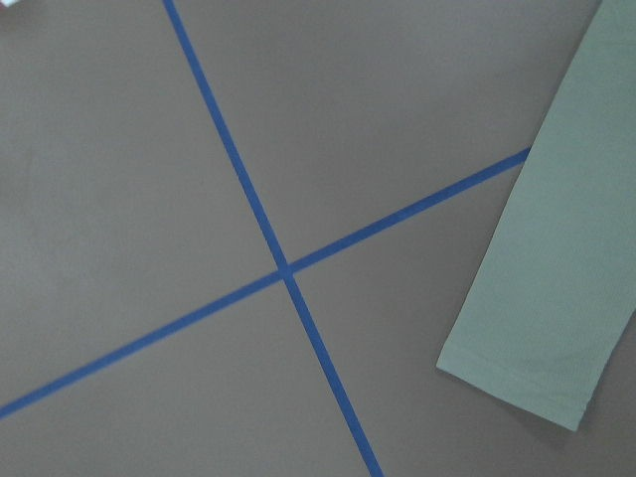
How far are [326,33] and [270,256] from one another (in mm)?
231

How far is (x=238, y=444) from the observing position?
1.330 ft

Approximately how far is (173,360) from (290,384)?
0.111 meters

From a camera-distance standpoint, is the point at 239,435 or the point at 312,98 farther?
the point at 312,98

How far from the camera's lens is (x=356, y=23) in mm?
461

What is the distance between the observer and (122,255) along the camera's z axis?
1.463ft

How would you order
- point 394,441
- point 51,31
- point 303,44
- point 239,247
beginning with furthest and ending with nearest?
point 51,31 → point 303,44 → point 239,247 → point 394,441

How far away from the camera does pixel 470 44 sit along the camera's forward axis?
44.4 cm

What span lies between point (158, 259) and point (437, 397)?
0.284 meters

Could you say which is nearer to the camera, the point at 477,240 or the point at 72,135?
the point at 477,240

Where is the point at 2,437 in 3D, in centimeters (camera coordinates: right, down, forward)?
(-29.5, 18.4, 42.9)

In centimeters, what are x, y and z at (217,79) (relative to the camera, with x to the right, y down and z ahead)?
(-10.2, -16.3, 46.7)

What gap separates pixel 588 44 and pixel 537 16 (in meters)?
0.055

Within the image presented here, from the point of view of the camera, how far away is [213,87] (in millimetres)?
466

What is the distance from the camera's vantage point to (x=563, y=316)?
394 millimetres

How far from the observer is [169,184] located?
45.3 centimetres

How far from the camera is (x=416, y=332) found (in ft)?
1.329

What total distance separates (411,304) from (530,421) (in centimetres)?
13.5

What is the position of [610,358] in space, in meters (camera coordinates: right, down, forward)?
(0.244, 0.098, 0.385)

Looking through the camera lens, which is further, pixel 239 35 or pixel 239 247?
pixel 239 35

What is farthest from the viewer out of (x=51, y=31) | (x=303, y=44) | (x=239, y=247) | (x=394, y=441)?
(x=51, y=31)

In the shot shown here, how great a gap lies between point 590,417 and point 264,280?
0.299 meters

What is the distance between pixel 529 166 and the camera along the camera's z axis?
16.49 inches
